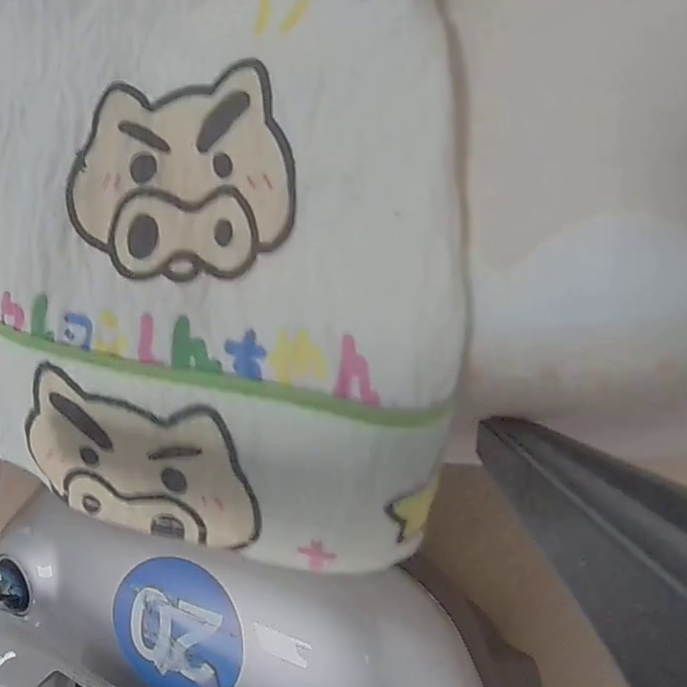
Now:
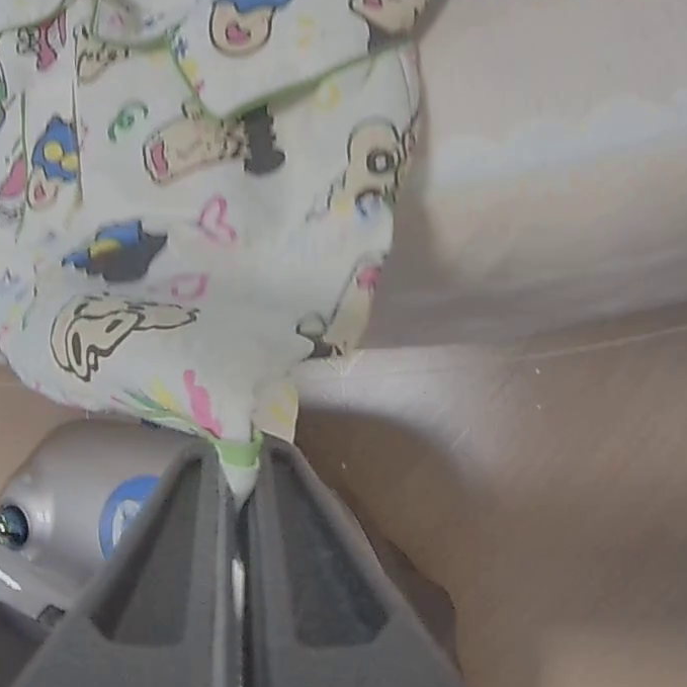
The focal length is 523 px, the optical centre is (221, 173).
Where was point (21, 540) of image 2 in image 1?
[22, 605]
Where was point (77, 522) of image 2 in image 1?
[88, 594]
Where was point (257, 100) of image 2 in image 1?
moved
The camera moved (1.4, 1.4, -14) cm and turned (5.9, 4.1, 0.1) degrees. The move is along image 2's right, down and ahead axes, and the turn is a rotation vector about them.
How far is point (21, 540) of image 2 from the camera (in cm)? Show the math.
Match in image 1: (22, 605)
Lens distortion: too large to triangulate
Depth by eye: about 40.2 cm
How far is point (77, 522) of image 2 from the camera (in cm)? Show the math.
Match in image 1: (88, 594)
Lens distortion: too large to triangulate
Depth by eye: about 39.2 cm
